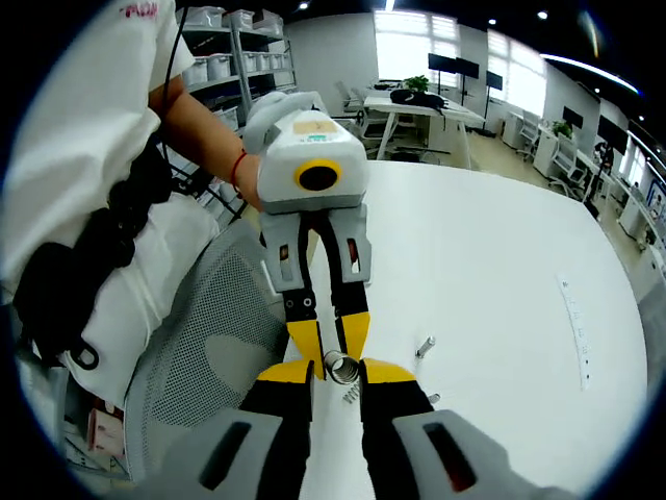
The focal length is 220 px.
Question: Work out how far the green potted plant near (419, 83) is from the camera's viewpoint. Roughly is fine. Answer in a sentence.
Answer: The z-distance from the camera to the green potted plant near (419, 83) is 203 cm.

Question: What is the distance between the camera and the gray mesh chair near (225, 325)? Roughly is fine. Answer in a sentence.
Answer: The depth of the gray mesh chair near (225, 325) is 28 cm.

